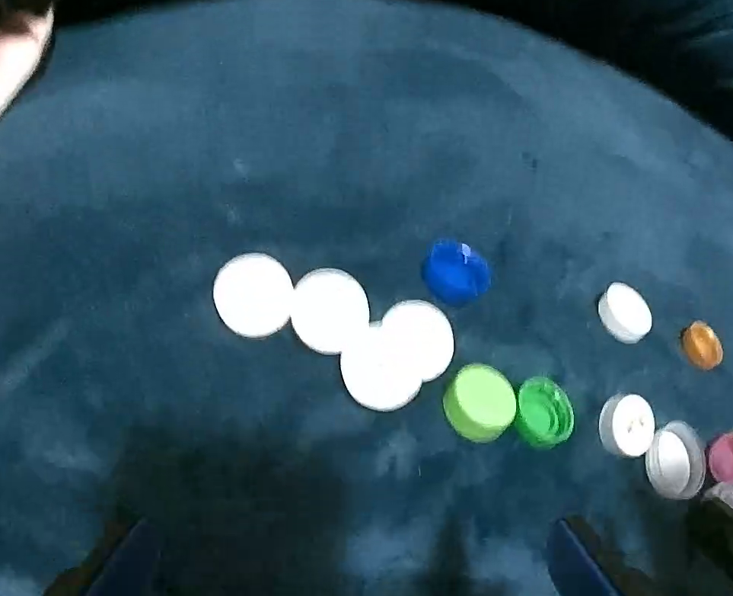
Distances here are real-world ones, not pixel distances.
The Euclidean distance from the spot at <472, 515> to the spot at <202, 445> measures 4.3 inches.
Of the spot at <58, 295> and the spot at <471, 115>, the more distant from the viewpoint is the spot at <471, 115>.
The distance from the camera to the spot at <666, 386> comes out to 9.0 inches.
